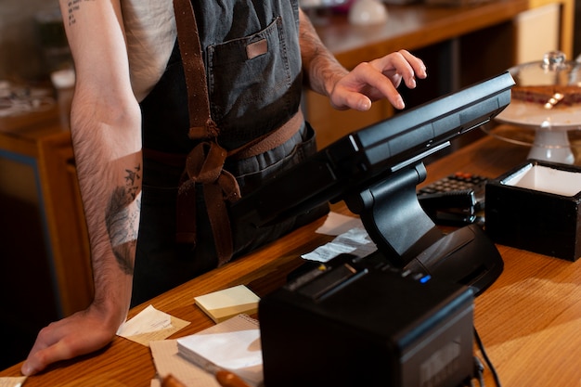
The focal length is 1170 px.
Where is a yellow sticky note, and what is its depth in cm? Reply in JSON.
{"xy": [228, 303], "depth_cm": 170.3}
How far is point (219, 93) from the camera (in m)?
1.924
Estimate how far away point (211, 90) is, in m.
1.916
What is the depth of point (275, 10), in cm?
200.5
